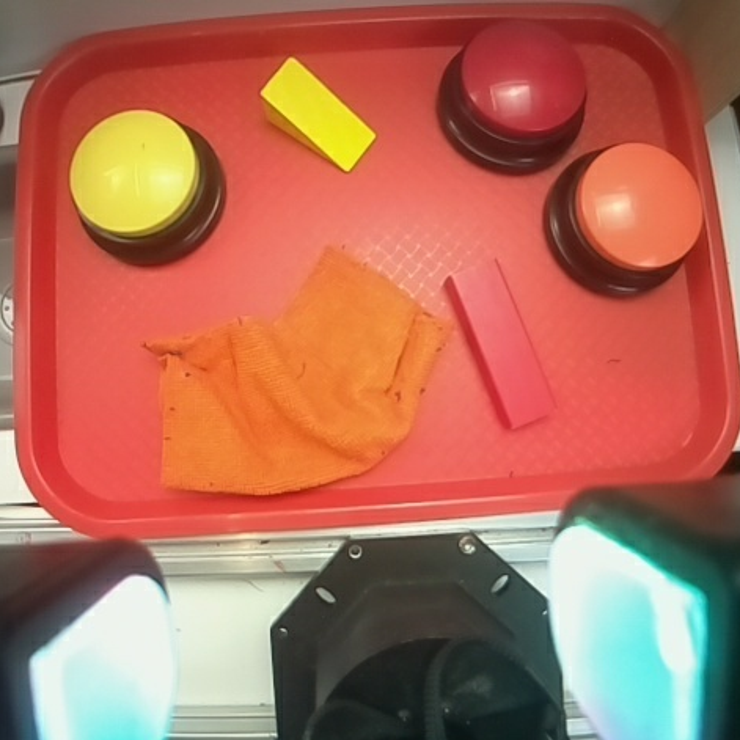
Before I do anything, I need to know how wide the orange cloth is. My estimate is 9.6 cm.
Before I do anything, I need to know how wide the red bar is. My estimate is 3.2 cm.
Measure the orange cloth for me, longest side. That's around 16.9 cm.
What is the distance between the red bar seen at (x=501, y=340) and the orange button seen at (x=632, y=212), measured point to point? I get 9.9 cm.
